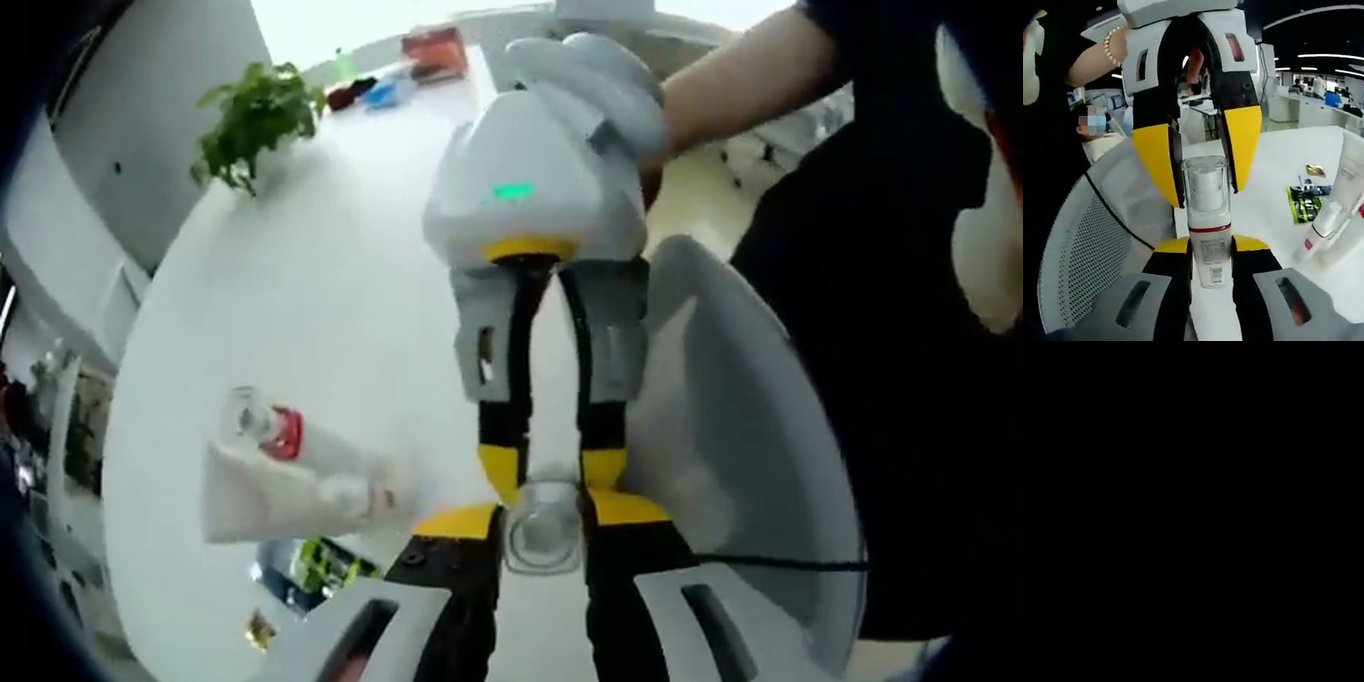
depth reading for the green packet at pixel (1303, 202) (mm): 260
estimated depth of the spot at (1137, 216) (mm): 283
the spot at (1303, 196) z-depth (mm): 275
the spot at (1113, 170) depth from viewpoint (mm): 267
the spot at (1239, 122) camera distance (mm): 74
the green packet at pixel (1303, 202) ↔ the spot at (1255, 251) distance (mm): 276
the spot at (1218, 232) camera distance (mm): 87
